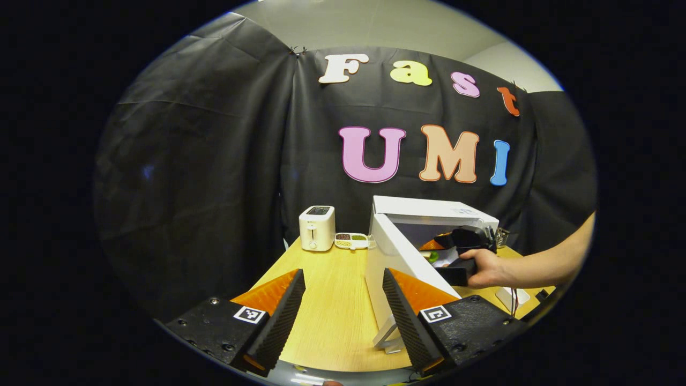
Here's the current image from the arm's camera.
the microwave at <429, 215> camera range ... 420 mm
shallower of the toaster at <317, 227> and the door at <399, 257> ... The door
measured depth of the small dish at <351, 240> ... 697 mm
viewer distance to the surface at <275, 293> ... 95 mm
the wooden table at <333, 301> z-depth ... 372 mm
estimated depth of the surface at <439, 131> ... 690 mm
the surface at <270, 93> camera range ... 612 mm
straight-line distance the door at <399, 257> to the surface at <222, 211> ... 541 mm
